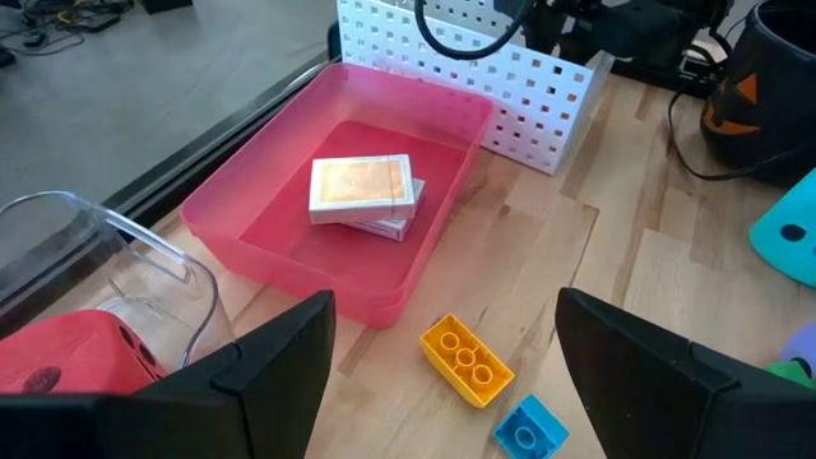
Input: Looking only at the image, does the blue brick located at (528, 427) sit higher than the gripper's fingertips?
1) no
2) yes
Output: 1) no
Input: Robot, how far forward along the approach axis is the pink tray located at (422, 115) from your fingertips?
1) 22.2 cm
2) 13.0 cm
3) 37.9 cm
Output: 3) 37.9 cm
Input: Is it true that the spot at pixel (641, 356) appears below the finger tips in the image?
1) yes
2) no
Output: 1) yes
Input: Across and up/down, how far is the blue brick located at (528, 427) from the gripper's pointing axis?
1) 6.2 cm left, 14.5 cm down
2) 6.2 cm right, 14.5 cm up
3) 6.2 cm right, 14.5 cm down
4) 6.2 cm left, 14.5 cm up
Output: 3) 6.2 cm right, 14.5 cm down
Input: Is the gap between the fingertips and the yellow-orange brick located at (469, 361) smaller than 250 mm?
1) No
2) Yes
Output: 2) Yes
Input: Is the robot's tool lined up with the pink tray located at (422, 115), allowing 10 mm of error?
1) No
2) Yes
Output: 1) No
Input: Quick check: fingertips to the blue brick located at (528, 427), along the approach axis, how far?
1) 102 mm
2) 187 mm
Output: 1) 102 mm
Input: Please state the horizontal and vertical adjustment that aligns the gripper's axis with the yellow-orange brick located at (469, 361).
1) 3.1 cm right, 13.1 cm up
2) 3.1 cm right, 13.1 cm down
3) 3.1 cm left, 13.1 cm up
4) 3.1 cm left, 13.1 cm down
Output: 2) 3.1 cm right, 13.1 cm down
